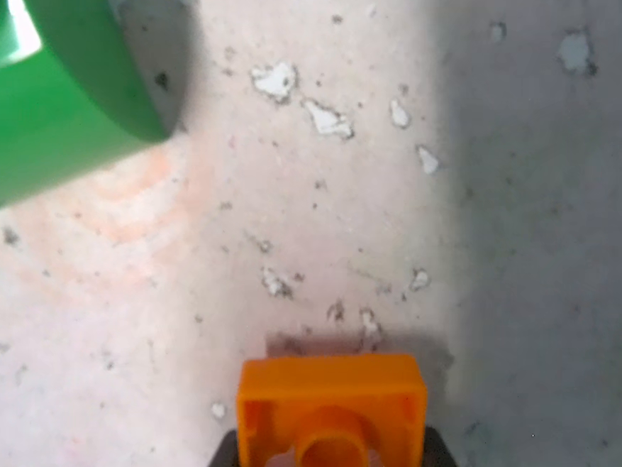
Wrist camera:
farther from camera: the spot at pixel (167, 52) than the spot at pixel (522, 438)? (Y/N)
N
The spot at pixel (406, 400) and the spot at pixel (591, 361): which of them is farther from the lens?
the spot at pixel (591, 361)
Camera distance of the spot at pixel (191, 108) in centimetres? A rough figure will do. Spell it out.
eight centimetres
